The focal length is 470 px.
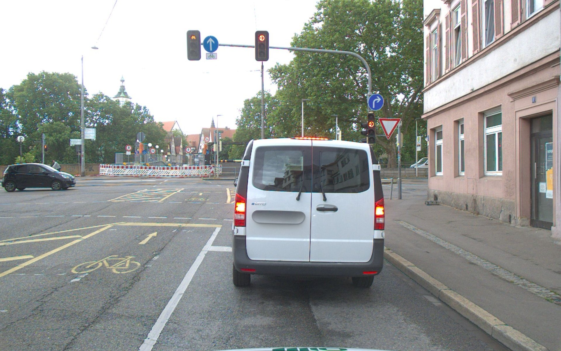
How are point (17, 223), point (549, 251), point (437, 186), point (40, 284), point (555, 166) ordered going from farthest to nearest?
point (437, 186)
point (17, 223)
point (555, 166)
point (549, 251)
point (40, 284)

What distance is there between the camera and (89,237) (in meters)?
9.72

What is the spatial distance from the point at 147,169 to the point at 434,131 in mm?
32997

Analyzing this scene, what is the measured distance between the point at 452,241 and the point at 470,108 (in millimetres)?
6512

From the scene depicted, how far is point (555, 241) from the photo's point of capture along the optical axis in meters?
9.41

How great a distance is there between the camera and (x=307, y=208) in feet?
17.8

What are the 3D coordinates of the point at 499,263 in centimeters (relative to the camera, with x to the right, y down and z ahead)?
(348, 141, 765)

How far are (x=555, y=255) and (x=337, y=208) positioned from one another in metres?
4.99

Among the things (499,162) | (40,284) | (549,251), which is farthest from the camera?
(499,162)

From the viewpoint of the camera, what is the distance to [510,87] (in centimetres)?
1201

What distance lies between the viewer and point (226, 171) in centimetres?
4782

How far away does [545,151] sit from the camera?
11437 millimetres

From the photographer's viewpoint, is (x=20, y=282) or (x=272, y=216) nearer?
(x=272, y=216)

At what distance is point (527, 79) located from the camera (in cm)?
1111

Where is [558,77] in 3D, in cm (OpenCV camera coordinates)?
(558, -185, 964)

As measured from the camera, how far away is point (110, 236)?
396 inches

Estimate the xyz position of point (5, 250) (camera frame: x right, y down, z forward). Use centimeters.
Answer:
(-496, 131, 838)

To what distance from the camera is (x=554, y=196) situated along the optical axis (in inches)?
410

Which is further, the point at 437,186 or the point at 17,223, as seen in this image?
the point at 437,186

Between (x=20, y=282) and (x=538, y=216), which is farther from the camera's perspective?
(x=538, y=216)

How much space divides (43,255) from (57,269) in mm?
1230

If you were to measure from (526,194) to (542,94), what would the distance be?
7.70 feet

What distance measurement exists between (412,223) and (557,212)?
11.9 feet
